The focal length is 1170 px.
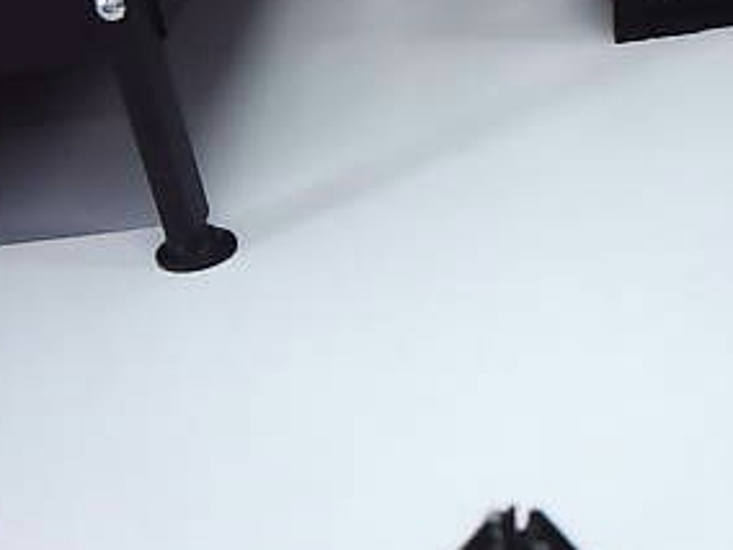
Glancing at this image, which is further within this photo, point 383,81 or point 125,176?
point 383,81

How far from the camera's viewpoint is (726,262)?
370 mm

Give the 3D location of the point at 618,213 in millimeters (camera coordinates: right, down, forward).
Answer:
(89, -22, 409)

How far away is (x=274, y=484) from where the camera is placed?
0.316m

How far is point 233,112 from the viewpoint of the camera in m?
0.548

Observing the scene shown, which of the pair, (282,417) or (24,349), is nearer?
(282,417)

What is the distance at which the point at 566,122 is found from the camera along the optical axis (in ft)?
1.574

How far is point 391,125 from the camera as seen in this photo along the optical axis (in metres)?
0.509

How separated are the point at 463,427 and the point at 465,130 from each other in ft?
0.651

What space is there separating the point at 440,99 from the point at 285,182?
89 mm

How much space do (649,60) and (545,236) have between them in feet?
0.522

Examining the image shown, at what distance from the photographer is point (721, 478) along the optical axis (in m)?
0.285

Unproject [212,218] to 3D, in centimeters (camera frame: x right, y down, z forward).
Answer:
(-5.8, -2.1, 45.7)

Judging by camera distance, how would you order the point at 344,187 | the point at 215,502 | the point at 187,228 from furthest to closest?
the point at 344,187
the point at 187,228
the point at 215,502

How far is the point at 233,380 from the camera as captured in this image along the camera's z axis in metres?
0.361

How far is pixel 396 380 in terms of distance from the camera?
346mm

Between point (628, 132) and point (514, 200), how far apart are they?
0.066 m

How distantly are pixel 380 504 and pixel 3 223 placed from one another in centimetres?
24.6

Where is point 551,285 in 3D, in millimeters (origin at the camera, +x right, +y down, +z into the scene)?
(60, 3, 376)

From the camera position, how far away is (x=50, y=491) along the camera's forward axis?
13.05 inches

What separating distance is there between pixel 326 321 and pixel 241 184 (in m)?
0.118

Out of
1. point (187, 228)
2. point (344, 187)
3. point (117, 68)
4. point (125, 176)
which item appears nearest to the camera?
point (117, 68)
